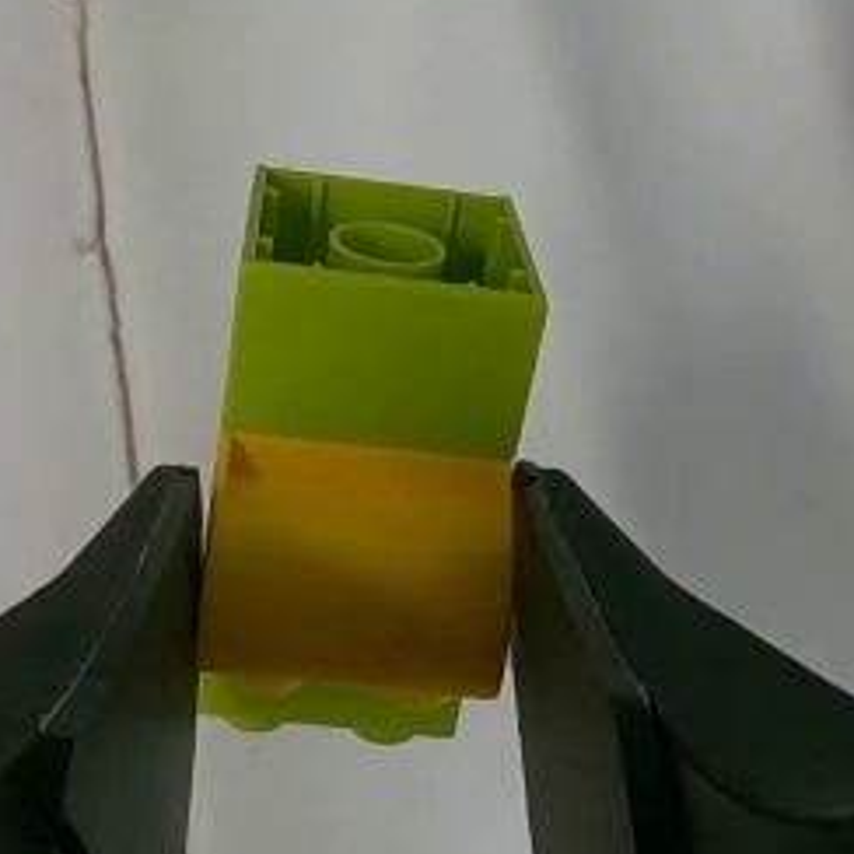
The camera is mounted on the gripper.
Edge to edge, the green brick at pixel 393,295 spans 0.031 meters.
